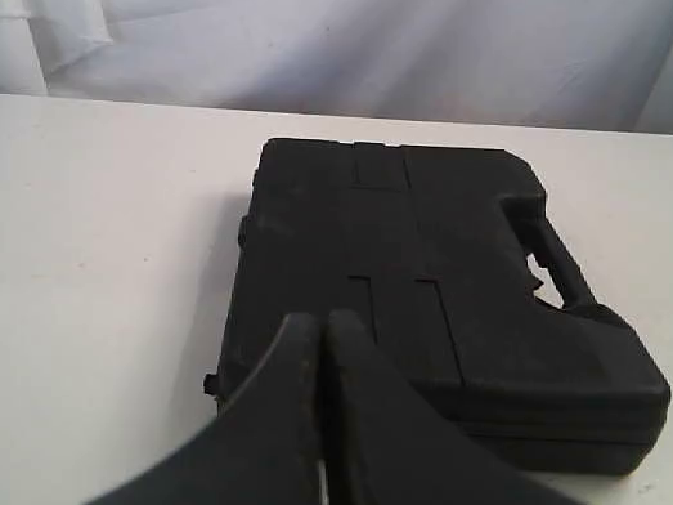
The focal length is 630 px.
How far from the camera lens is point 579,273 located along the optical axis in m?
0.396

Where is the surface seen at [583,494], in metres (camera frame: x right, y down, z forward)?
(0.121, 0.118, 0.326)

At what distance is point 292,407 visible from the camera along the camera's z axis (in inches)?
3.25

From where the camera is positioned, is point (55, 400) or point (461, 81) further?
point (461, 81)

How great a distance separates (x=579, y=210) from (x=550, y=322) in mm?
258

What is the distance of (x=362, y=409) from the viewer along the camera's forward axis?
0.271ft

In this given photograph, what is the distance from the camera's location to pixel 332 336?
0.107 m

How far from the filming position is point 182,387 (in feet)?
1.176

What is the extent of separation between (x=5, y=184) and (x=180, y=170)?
142 millimetres

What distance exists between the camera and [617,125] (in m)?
0.905

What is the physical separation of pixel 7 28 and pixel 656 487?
2.508 feet

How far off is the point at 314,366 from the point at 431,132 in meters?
0.595

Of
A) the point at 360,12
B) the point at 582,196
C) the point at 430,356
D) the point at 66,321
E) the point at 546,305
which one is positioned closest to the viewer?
the point at 430,356

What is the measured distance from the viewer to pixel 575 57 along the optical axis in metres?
0.838

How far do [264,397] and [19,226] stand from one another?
451 mm

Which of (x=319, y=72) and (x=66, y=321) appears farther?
(x=319, y=72)

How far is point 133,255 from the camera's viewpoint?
0.453m

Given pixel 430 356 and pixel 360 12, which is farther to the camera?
pixel 360 12

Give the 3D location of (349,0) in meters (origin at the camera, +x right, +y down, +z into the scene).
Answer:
(0.016, -0.311, 0.769)

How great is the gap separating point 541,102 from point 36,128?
0.638 metres

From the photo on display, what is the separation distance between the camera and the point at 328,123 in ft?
2.196

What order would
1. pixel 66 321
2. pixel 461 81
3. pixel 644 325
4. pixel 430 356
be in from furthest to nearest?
pixel 461 81 → pixel 644 325 → pixel 66 321 → pixel 430 356

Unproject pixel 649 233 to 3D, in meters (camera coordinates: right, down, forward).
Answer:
(0.255, -0.016, 0.530)
